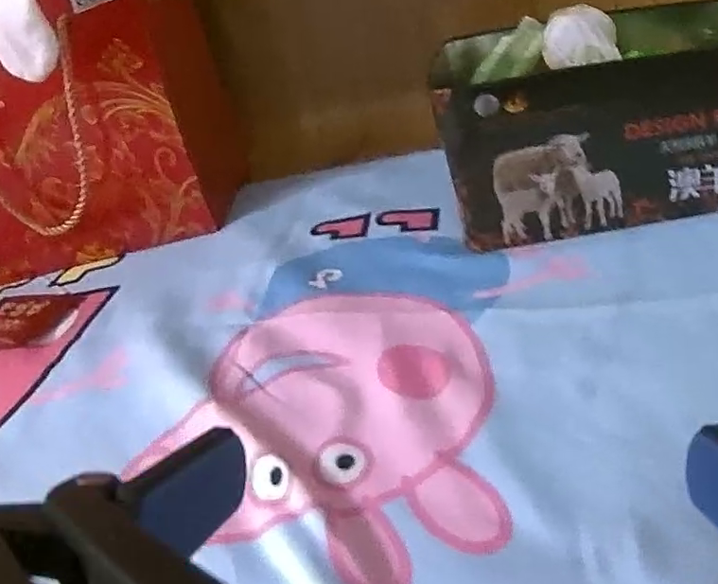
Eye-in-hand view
How far away from the viewer does point (500, 404) sit (centimetres)? 24.7 cm.
closer one? the red gift bag at (70, 120) / point (332, 282)
Not visible? Then just say n/a. Point (332, 282).
Find a dark box. Give the pixel, then the depth in centimetres. Not visible? Then just say n/a. (647, 149), 29.8 cm
Work out how far point (706, 320) is from the small red packet at (18, 324). (Unit: centimetres)
Not visible? Then just say n/a. 38.1 cm.
